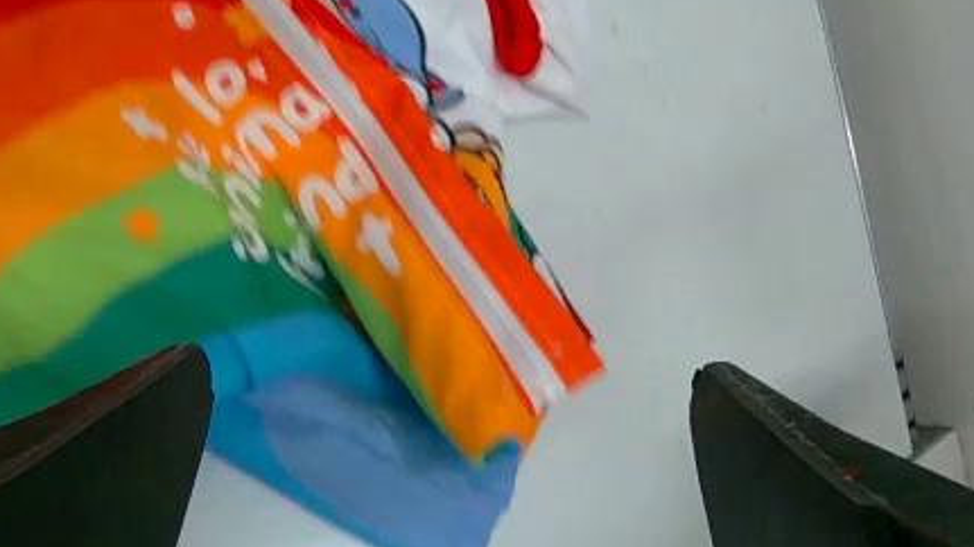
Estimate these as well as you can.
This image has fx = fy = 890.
- How far would my fingertips travel in a straight line to get to the white zipper strip @ [416, 202]? Report lengths in m.
= 0.264
